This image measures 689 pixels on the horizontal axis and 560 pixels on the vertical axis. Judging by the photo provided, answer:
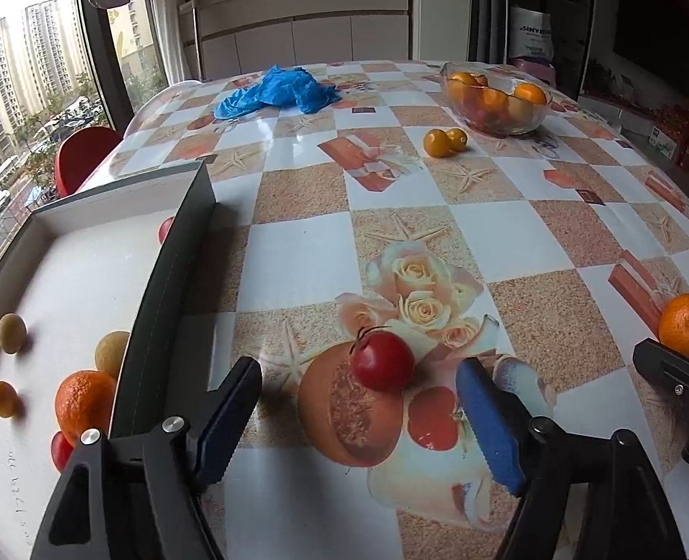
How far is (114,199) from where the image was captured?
193mm

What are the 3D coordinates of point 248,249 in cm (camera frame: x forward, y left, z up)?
(17.4, 5.5, 1.7)

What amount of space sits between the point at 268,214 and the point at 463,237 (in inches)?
4.76

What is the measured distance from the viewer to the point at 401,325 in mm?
135

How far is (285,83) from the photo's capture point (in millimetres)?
320

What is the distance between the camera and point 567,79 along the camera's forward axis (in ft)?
4.68

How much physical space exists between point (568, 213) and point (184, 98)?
0.59 m

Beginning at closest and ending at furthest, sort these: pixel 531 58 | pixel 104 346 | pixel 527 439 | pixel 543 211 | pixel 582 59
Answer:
pixel 527 439, pixel 104 346, pixel 543 211, pixel 531 58, pixel 582 59

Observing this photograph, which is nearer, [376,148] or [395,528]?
[395,528]

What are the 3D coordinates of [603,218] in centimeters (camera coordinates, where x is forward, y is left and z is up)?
(17.6, -19.8, 4.7)

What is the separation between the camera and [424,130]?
26.6 centimetres

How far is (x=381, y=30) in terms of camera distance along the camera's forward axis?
1162mm

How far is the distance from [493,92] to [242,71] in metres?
1.52

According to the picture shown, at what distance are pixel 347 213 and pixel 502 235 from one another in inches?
3.73

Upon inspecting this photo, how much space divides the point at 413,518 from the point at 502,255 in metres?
0.14

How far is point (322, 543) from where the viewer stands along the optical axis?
3.13 inches

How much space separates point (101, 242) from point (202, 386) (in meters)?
0.16

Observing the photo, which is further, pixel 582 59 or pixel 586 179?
pixel 582 59

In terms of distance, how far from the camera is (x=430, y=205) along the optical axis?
0.622ft

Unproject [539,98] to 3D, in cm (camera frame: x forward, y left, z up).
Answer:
(22.8, -19.1, 18.1)

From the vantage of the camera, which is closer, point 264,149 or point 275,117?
point 264,149

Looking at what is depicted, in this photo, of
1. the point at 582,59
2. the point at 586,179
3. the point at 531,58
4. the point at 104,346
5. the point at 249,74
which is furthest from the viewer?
the point at 582,59

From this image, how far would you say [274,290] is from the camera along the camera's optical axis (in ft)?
0.50
